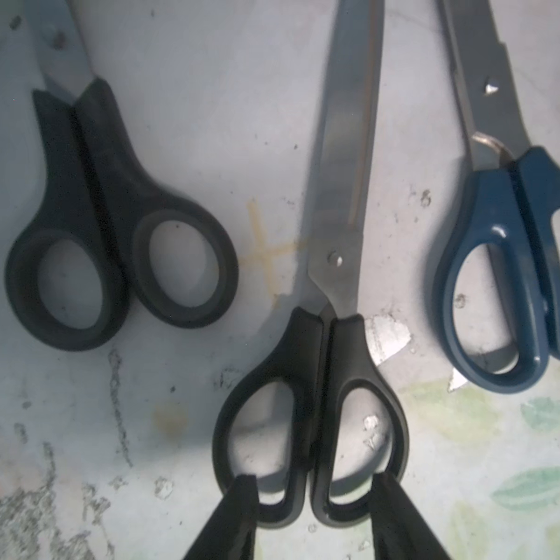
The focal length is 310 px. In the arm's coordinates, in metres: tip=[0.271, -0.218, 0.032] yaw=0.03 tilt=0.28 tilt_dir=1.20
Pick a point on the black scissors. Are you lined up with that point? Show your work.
Black scissors: at (103, 206)
Going straight down, the gripper lands at: (310, 451)
Offset right in the picture ≈ -0.060 m
Offset up in the picture ≈ 0.074 m
Picture right, in the arm's axes = (cos(yaw), sin(yaw)) = (cos(0.03), sin(0.03)) = (1.000, 0.030)
Picture up, in the arm's axes = (-sin(yaw), cos(yaw)) = (-0.030, 1.000)
Move = offset right × picture right + offset up × picture up = -0.060 × (1.000, 0.030) + 0.074 × (-0.030, 1.000) = (-0.062, 0.072) m
New position = tip + move = (0.271, -0.218) + (-0.062, 0.072) = (0.209, -0.146) m
Length of the move = √((-0.062)² + 0.072²) = 0.095 m
Lined up (within 0.02 m)? 0.095 ≥ 0.02, so no
